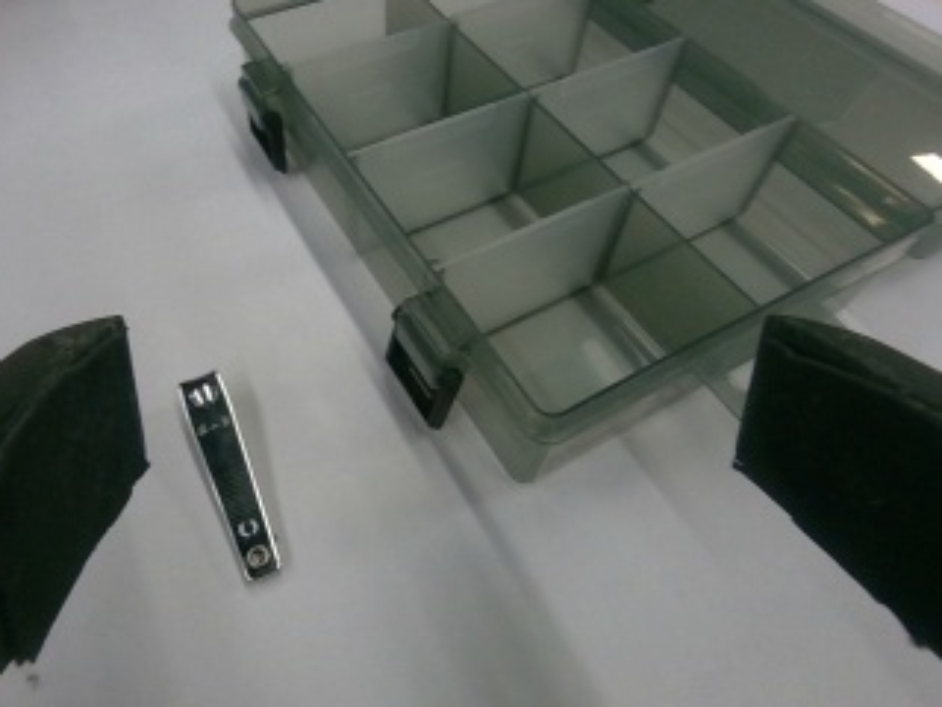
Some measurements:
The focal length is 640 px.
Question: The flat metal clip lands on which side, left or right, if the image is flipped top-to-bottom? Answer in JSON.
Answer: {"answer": "left"}

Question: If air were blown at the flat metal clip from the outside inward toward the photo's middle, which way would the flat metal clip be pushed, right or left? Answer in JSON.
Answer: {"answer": "right"}

